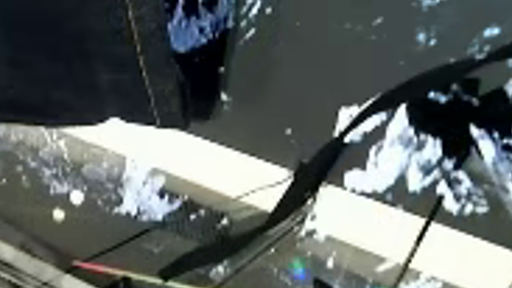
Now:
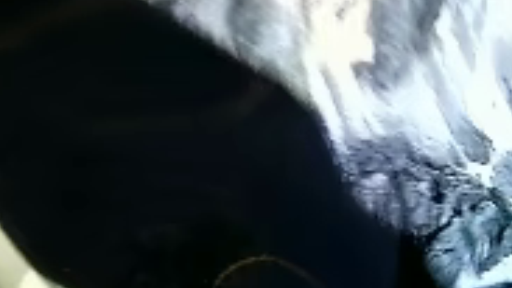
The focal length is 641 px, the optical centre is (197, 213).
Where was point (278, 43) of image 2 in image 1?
out of view
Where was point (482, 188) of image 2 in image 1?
out of view
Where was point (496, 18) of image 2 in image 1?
out of view
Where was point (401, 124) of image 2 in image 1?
out of view
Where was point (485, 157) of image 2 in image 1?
out of view
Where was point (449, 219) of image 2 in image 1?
out of view
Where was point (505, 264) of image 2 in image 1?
out of view
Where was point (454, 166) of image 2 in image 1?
out of view
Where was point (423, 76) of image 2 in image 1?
out of view
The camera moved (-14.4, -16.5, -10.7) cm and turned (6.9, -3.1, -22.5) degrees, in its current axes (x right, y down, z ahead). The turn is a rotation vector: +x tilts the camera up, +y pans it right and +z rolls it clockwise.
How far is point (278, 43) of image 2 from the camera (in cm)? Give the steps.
In image 1: out of view, so can't triangulate
Depth ~ 48.1 cm
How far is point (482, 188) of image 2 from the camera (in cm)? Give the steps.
In image 1: out of view, so can't triangulate
Depth ~ 39.8 cm
